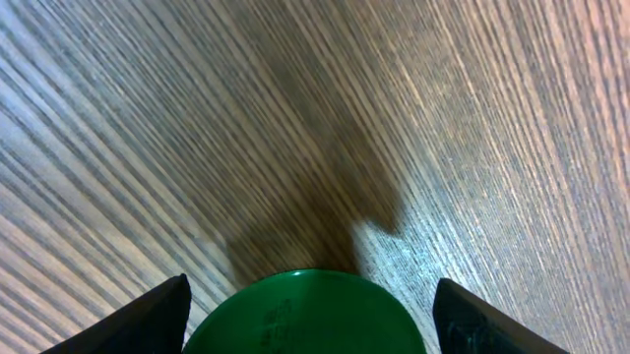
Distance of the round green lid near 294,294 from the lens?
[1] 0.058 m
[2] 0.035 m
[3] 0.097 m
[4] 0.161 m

[3] 0.097 m

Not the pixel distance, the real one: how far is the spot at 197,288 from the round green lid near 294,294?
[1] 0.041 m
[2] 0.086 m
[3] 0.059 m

[1] 0.041 m

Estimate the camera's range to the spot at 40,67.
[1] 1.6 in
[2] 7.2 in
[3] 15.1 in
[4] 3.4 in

[4] 3.4 in

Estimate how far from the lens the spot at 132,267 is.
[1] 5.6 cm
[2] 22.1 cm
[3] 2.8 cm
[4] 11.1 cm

[4] 11.1 cm

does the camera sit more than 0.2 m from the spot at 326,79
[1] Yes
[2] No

[2] No

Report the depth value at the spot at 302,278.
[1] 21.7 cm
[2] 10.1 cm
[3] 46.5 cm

[2] 10.1 cm

